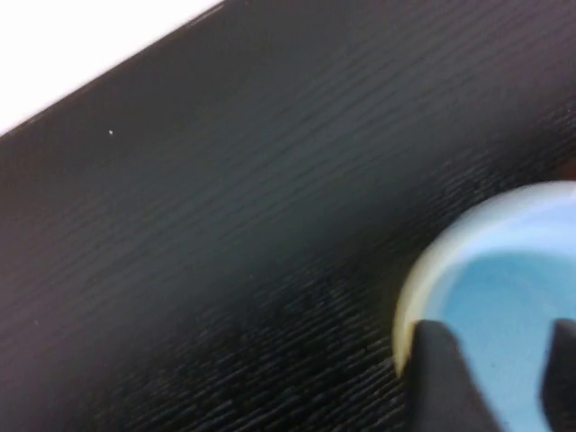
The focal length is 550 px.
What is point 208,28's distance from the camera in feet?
0.96

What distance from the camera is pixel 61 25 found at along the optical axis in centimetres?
25.9

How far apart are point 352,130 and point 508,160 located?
0.08 m

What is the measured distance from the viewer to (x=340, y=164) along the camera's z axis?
27.0 centimetres

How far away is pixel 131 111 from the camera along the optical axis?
11.31 inches

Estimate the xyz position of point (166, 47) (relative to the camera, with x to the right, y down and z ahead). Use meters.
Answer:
(-0.066, -0.093, 0.293)

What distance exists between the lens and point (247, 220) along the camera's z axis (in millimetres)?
269

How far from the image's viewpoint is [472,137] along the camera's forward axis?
0.874 feet

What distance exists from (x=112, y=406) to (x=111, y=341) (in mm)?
30

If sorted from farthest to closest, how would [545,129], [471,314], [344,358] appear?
[545,129] → [471,314] → [344,358]

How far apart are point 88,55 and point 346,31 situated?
0.13 metres

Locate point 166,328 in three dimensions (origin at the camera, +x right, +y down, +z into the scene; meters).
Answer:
(-0.059, 0.051, 0.262)

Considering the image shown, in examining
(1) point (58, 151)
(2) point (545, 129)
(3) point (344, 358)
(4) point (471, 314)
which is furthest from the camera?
(1) point (58, 151)

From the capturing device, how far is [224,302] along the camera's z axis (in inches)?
10.29

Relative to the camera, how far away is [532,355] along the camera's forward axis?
0.23m

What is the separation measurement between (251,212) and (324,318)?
0.204 ft

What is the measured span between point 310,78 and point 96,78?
0.11 meters

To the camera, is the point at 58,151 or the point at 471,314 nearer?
the point at 471,314

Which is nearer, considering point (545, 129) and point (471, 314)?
point (471, 314)

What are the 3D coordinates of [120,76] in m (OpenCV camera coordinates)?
(-0.090, -0.077, 0.292)

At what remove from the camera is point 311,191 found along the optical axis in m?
0.27

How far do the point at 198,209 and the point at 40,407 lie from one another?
118mm
